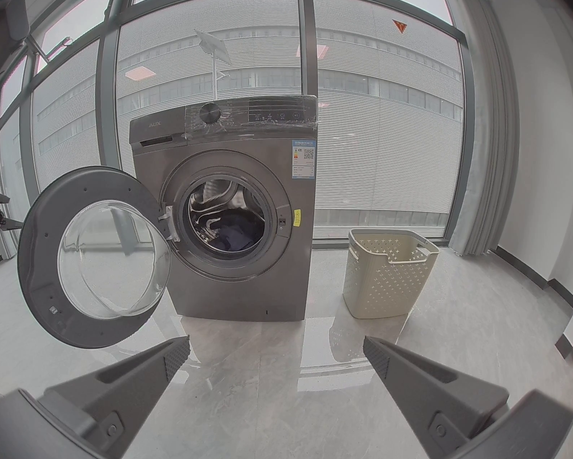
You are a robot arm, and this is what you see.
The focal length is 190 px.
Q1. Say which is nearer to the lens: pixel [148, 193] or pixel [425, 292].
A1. Pixel [148, 193]

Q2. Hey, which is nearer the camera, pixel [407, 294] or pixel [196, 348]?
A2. Pixel [196, 348]

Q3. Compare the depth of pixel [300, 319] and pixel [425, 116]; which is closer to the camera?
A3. Pixel [300, 319]

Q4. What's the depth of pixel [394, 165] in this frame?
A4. About 1273 mm

